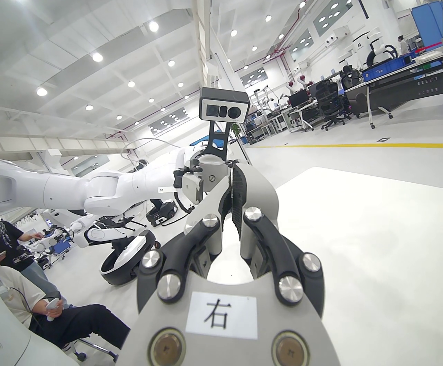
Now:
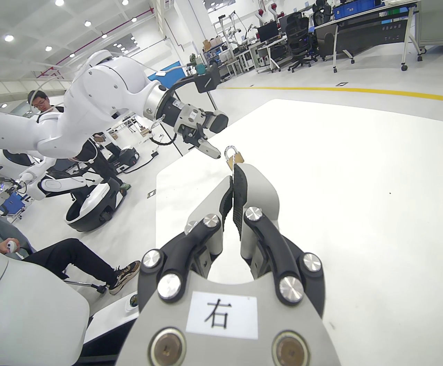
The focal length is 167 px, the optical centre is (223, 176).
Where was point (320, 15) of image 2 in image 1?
[348, 79]
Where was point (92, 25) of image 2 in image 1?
[154, 101]
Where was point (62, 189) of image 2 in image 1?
[104, 238]
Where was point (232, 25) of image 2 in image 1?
[265, 95]
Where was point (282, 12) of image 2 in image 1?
[311, 81]
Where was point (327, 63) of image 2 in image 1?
[362, 120]
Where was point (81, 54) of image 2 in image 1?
[144, 123]
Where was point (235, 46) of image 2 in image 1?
[268, 112]
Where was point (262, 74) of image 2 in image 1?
[295, 133]
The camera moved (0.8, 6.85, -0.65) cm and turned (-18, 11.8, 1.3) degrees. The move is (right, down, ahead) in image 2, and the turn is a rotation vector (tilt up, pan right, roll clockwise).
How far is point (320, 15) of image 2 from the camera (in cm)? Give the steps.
In image 1: (348, 79)
Lens distortion: too large to triangulate
Depth by eye: about 320.8 cm
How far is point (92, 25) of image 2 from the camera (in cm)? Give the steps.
In image 1: (154, 101)
Lens distortion: too large to triangulate
Depth by eye: about 425.9 cm
